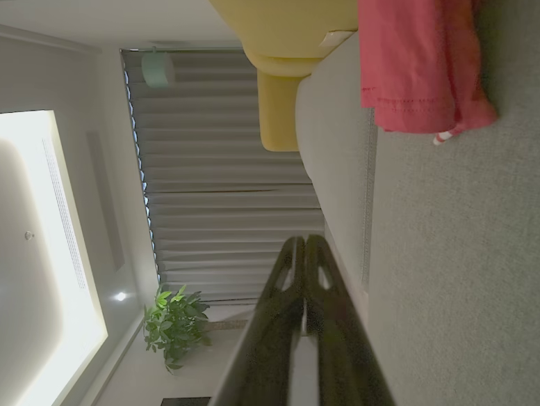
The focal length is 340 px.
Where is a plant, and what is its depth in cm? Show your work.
Position in the image: (176, 319)
Edge pixels: (156, 298), (194, 348)
Span in the image = √((194 − 156)² + (348 − 298)²) = 63 px
Actual span ≈ 65.7 cm
Depth = focal length × actual span ÷ span in the image = 340 × 65.7 ÷ 63 = 354.6 cm
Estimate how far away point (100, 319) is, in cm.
339.1
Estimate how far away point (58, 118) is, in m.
2.919
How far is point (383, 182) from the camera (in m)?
0.373
